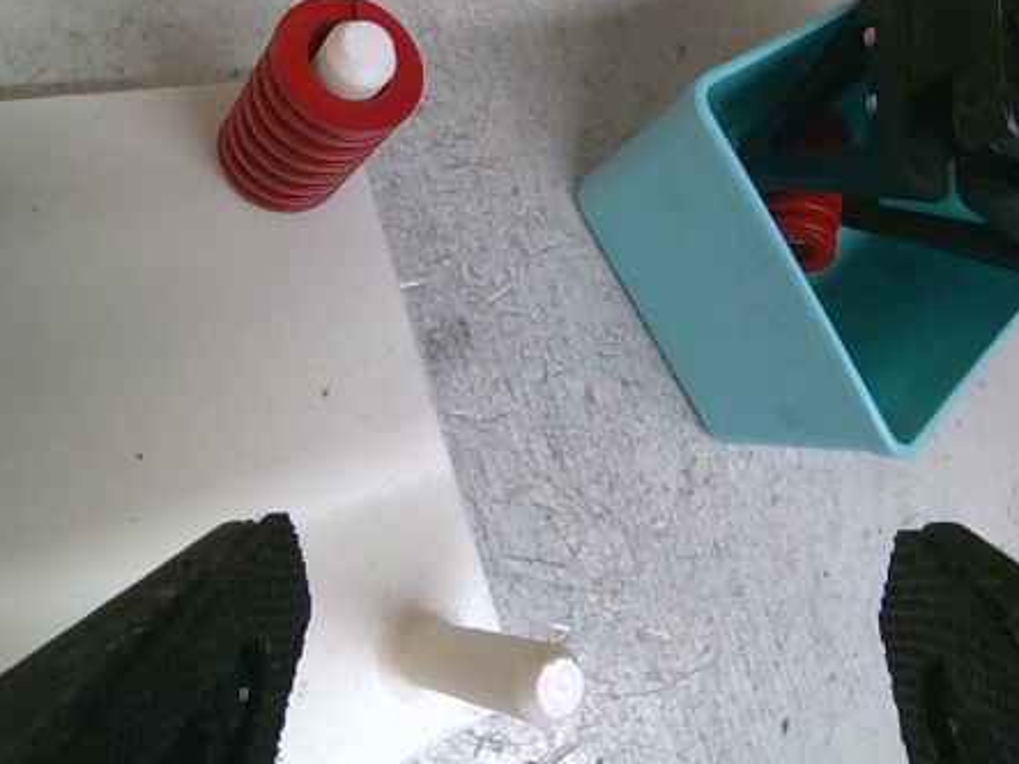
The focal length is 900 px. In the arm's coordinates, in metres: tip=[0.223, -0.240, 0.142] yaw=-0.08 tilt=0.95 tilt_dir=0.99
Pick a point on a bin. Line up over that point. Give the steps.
Bin: pixel (732, 295)
Going straight down, the gripper lands at: (278, 583)
Gap right in the picture ≈ 0.097 m
Gap up in the picture ≈ 0.072 m
Picture right, in the arm's axes = (cos(yaw), sin(yaw)) = (cos(-0.08), sin(-0.08)) = (0.997, -0.080)
Picture up, in the arm's axes = (-sin(yaw), cos(yaw)) = (0.080, 0.997)
Move = gap right × picture right + gap up × picture up = 0.097 × (0.997, -0.080) + 0.072 × (0.080, 0.997) = (0.102, 0.064) m
Goal = tip + move = (0.223, -0.240) + (0.102, 0.064) = (0.325, -0.176) m
Distance to move = √(0.102² + 0.064²) = 0.120 m
Lined up before moving (within 0.02 m)? 0.120 ≥ 0.02, so no
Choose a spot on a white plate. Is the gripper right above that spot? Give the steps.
White plate: pixel (100, 367)
Going straight down, the gripper lands at: (278, 583)
Gap right in the picture ≈ -0.044 m
Gap up in the picture ≈ 0.042 m
Picture right, in the arm's axes = (cos(yaw), sin(yaw)) = (cos(-0.08), sin(-0.08)) = (0.997, -0.080)
Picture up, in the arm's axes = (-sin(yaw), cos(yaw)) = (0.080, 0.997)
Move = gap right × picture right + gap up × picture up = -0.044 × (0.997, -0.080) + 0.042 × (0.080, 0.997) = (-0.041, 0.045) m
Goal = tip + move = (0.223, -0.240) + (-0.041, 0.045) = (0.182, -0.195) m
Distance to move = √((-0.041)² + 0.045²) = 0.061 m
Lined up (within 0.02 m)? 0.061 ≥ 0.02, so no
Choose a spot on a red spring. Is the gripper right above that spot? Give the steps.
Red spring: pixel (808, 224)
Going straight down, the gripper lands at: (278, 583)
Gap right in the picture ≈ 0.118 m
Gap up in the picture ≈ 0.094 m
Picture right, in the arm's axes = (cos(yaw), sin(yaw)) = (cos(-0.08), sin(-0.08)) = (0.997, -0.080)
Picture up, in the arm's axes = (-sin(yaw), cos(yaw)) = (0.080, 0.997)
Move = gap right × picture right + gap up × picture up = 0.118 × (0.997, -0.080) + 0.094 × (0.080, 0.997) = (0.125, 0.084) m
Goal = tip + move = (0.223, -0.240) + (0.125, 0.084) = (0.348, -0.156) m
Distance to move = √(0.125² + 0.084²) = 0.151 m
Lined up (within 0.02 m)? 0.151 ≥ 0.02, so no
